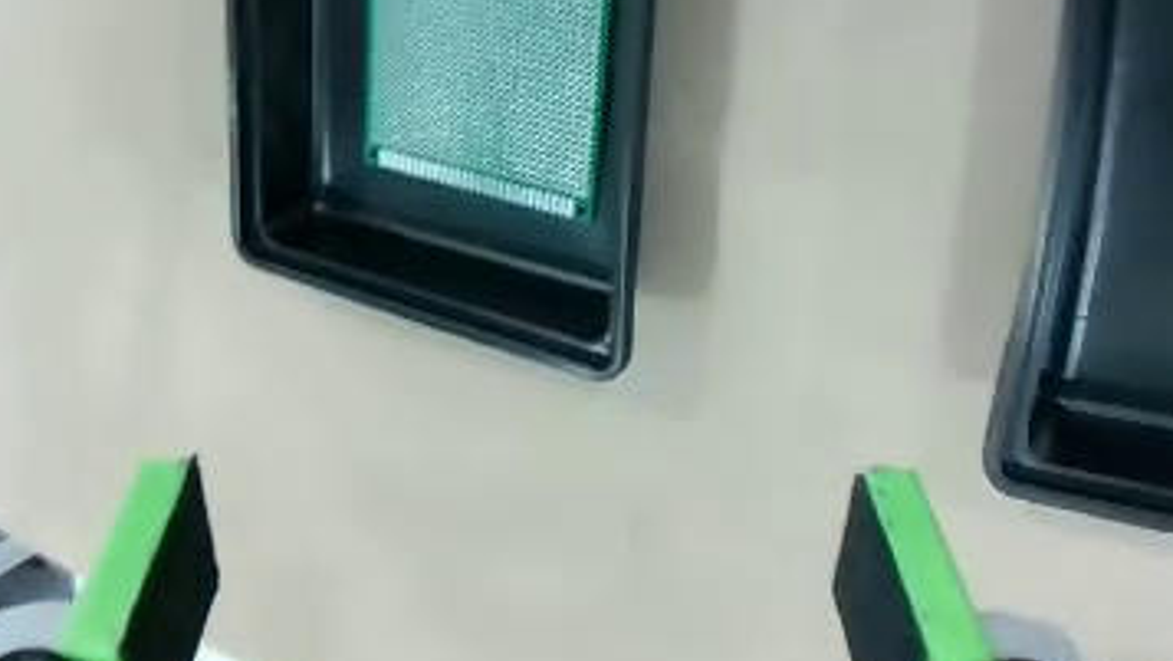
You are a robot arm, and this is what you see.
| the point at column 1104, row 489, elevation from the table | 2.9 cm |
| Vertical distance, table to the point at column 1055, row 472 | 2.8 cm |
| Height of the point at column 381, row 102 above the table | 0.0 cm |
